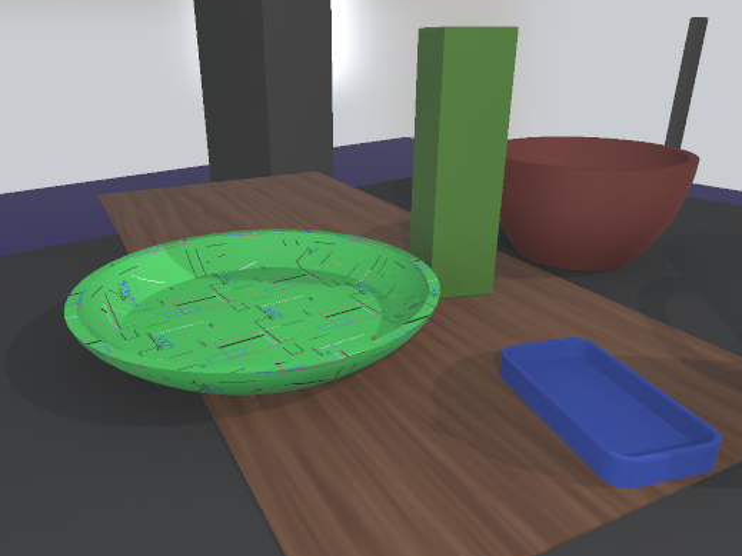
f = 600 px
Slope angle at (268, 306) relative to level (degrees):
0°
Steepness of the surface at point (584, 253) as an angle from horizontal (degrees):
59°
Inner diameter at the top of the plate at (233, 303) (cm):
14.9 cm
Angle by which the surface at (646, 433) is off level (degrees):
0°
